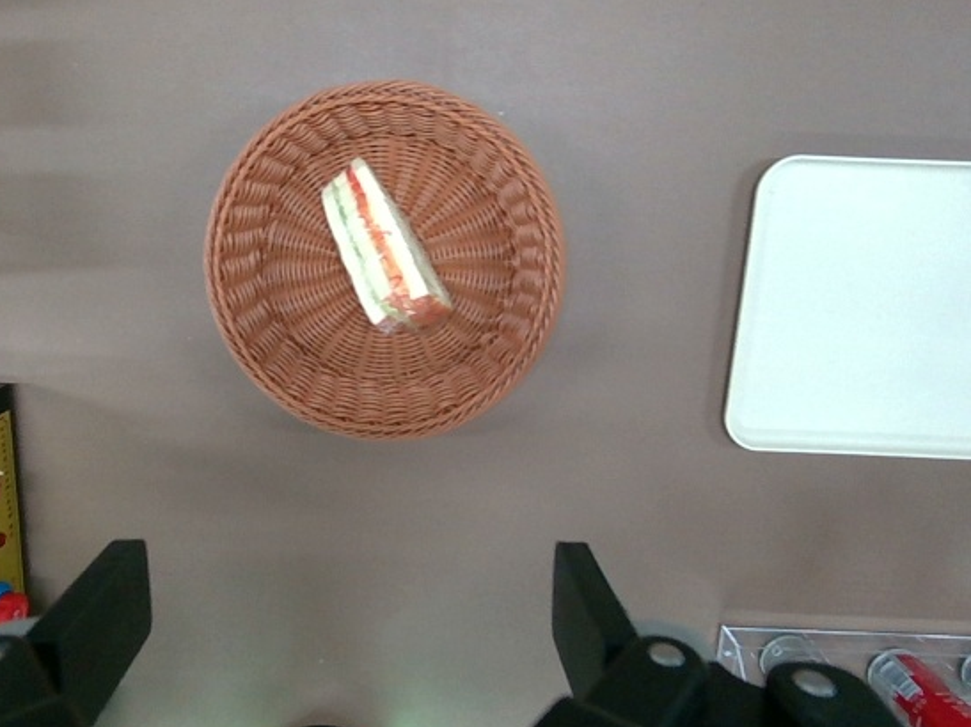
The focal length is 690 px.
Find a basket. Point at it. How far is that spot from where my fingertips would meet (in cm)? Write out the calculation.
Where the fingertips would meet: at (356, 552), depth ≈ 16.3 cm
Basket: at (471, 194), depth ≈ 58.6 cm
Forward = object depth − fingertip depth = 58.6 − 16.3 = 42.3 cm
Right of the fingertips ≈ 6.6 cm
Down from the fingertips ≈ -17.0 cm
Total distance = √(forward² + right² + down²) = √(42.3² + 6.6² + (-17.0)²) = 46.1 cm
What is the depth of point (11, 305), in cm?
63.3
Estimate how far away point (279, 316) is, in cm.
61.6
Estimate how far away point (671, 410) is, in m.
0.637
